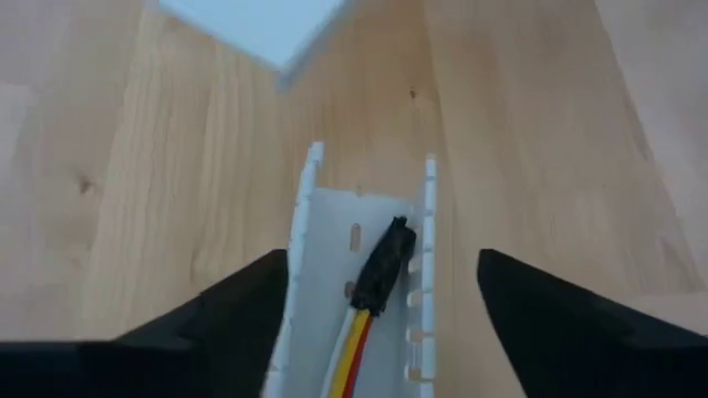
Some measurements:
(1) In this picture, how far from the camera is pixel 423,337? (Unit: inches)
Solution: 6.3 in.
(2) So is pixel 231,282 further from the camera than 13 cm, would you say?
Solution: No.
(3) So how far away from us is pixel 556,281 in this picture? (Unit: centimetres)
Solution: 8.2 cm.
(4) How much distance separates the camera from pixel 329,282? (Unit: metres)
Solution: 0.163 m.
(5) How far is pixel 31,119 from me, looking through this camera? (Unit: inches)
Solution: 6.8 in.
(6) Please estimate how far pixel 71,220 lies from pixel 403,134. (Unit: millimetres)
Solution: 164 mm.
